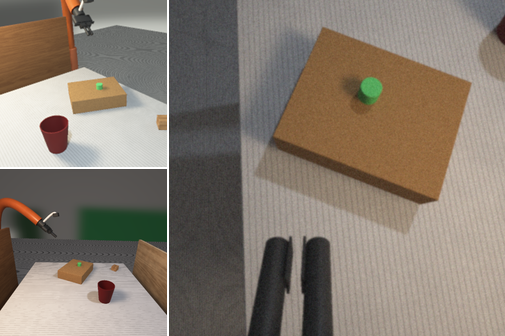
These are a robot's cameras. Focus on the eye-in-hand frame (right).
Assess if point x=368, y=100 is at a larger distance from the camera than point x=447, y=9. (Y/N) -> N
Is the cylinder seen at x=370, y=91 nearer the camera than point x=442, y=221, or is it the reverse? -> The cylinder seen at x=370, y=91
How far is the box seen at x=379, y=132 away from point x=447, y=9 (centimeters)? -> 28.6 cm
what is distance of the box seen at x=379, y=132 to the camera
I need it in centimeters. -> 34.2 cm
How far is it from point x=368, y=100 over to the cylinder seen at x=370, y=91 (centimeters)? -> 1.3 cm
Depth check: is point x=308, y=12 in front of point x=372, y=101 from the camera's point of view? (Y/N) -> N
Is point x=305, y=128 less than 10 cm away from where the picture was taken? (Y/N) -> N
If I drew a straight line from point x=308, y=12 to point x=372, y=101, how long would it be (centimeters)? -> 21.3 cm
